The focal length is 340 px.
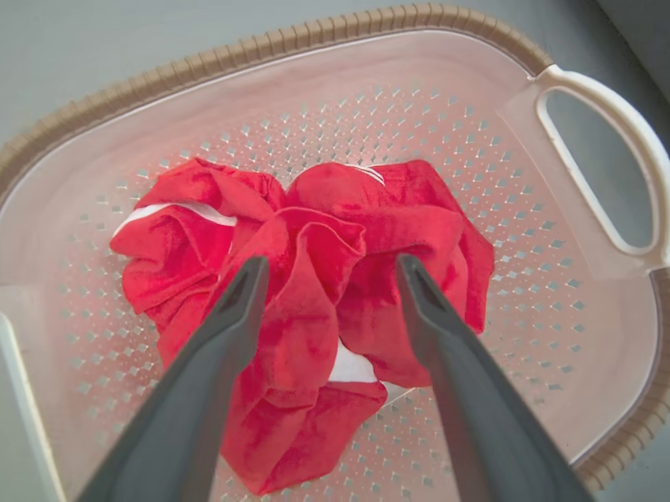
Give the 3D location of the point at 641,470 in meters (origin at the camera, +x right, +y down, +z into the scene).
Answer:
(0.274, 0.197, 0.287)

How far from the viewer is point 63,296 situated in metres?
0.172

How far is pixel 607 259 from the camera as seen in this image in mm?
178

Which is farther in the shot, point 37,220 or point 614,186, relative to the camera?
point 614,186

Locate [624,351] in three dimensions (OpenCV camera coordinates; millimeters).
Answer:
(143, 50, 162)

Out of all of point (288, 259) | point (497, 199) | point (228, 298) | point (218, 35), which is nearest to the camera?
point (228, 298)

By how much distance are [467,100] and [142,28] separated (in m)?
0.329

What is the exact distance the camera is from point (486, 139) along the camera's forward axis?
22.3 cm

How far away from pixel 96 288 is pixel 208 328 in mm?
162

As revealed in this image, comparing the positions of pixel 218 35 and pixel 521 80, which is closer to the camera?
pixel 521 80

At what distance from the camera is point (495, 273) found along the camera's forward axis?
10.27 inches

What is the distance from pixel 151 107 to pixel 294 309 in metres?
0.121

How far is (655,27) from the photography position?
0.959ft

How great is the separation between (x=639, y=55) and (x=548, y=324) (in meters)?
0.331

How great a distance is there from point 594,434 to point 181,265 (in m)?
0.221

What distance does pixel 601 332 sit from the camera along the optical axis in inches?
6.99

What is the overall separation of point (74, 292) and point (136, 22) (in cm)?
30.1

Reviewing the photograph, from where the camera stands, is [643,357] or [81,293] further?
[81,293]

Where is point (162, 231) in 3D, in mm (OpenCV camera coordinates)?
(-97, -11, 192)

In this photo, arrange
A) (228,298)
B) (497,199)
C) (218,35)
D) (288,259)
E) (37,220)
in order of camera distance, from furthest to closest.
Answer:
(218,35)
(497,199)
(37,220)
(288,259)
(228,298)

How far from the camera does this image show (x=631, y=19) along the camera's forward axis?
31.3 centimetres

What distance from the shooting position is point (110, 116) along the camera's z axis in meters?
0.156

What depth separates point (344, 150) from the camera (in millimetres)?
259
